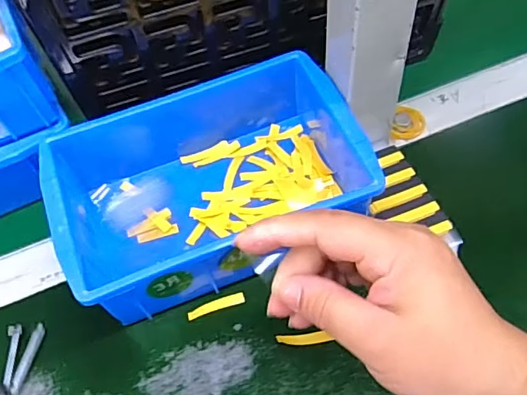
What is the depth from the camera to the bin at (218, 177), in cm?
35.2
